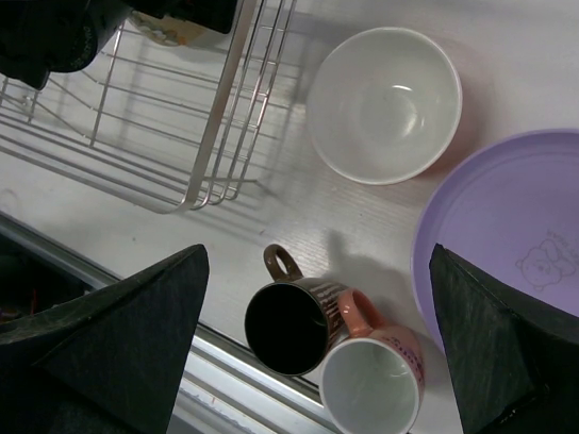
Taking the dish rack at (156, 126) as the reference, is the lilac plate at (556, 212) closer or farther from the camera's point of view?
Closer.
Looking at this image, would you say the dark cup sits more than 100 mm from the gripper's fingertips in a direct line? Return a boolean.
True
Seen from the wrist camera, is moving the dark cup toward the white bowl at (385, 97) a move to the right or to the left?
Right.
To get to the dish rack at (156, 126), must the dark cup move right or left in the picture?
Left.
Moving the dark cup toward the lilac plate at (556, 212): is that a move to the left or to the right in this view?
Right.
